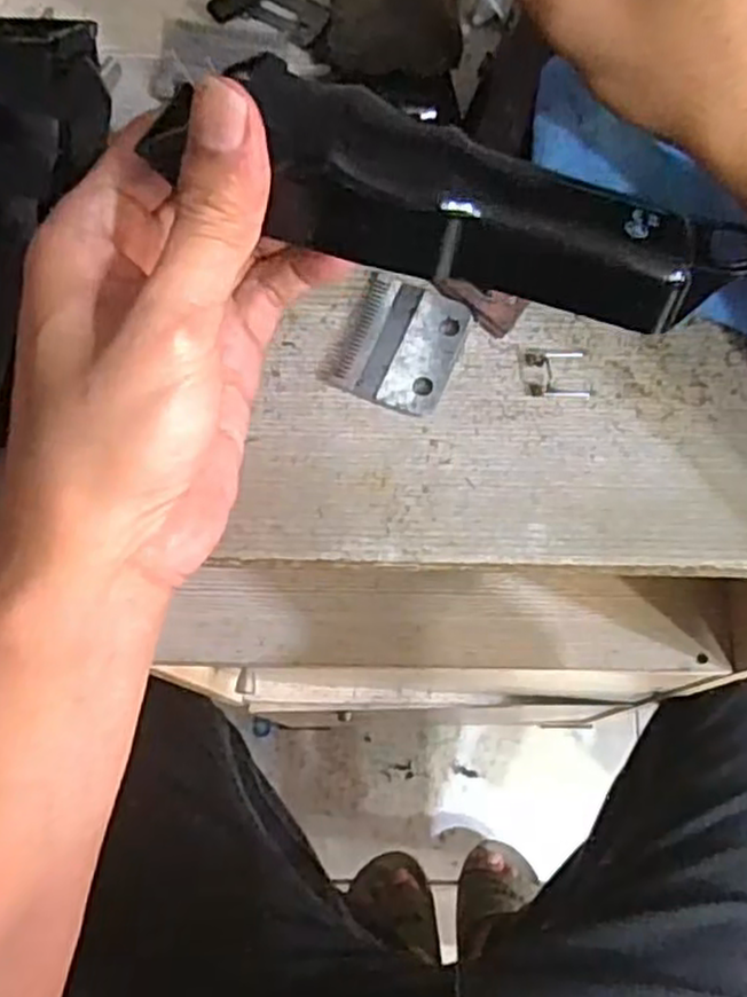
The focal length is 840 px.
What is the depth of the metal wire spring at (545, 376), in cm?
29.5
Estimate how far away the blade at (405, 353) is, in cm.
29.8
